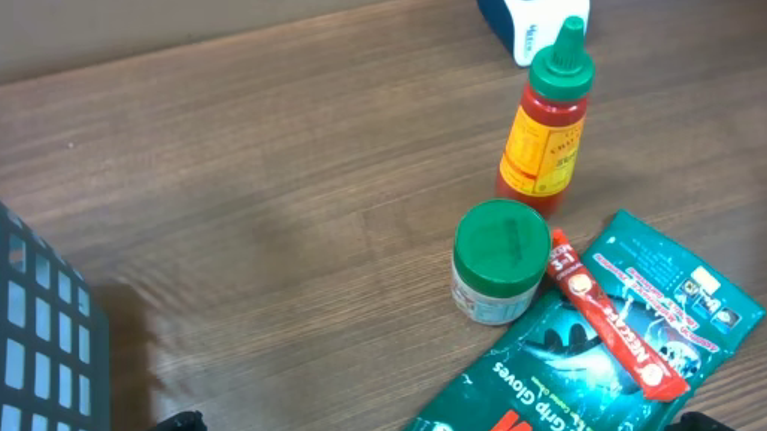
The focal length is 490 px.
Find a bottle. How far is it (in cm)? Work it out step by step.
Location: (537, 163)
Opposite edges: (521, 104), (583, 123)
Size in the image = sqrt((583 - 521)^2 + (123 - 104)^2) = 65 px
Real size ≈ 4.4 cm
Depth = focal length * real size / size in the image = 490 * 4.4 / 65 = 33.2 cm
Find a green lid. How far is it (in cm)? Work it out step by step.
Location: (500, 245)
Opposite edges: (502, 200), (502, 297)
Size in the image = 297 - 200 = 97 px
Real size ≈ 6.8 cm
Depth = focal length * real size / size in the image = 490 * 6.8 / 97 = 34.4 cm
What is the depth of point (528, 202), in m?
0.394
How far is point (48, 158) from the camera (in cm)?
46.5
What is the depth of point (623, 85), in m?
0.508
